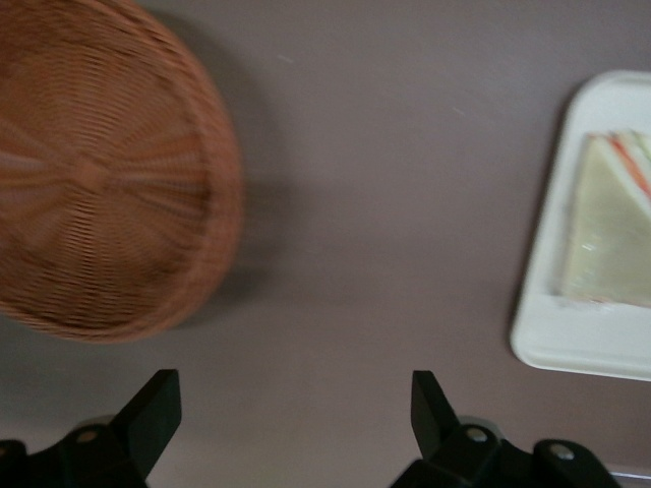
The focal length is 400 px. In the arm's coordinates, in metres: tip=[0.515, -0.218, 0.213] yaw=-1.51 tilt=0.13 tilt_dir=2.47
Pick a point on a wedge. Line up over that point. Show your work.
Wedge: at (610, 239)
Where the gripper would land: (333, 246)
Error right in the image ~ 0.244 m
Error up in the image ~ 0.010 m
Image right, in the arm's axes = (cos(yaw), sin(yaw)) = (cos(-1.51), sin(-1.51)) = (0.061, -0.998)
Image up, in the arm's axes = (-sin(yaw), cos(yaw)) = (0.998, 0.061)
Move = error right * image right + error up * image up = 0.244 * (0.061, -0.998) + 0.010 * (0.998, 0.061) = (0.025, -0.243) m
New position = tip + move = (0.515, -0.218) + (0.025, -0.243) = (0.540, -0.461) m
Length of the move = sqrt(0.025**2 + (-0.243)**2) = 0.244 m
Lined up to begin with (within 0.02 m)? 0.244 >= 0.02, so no
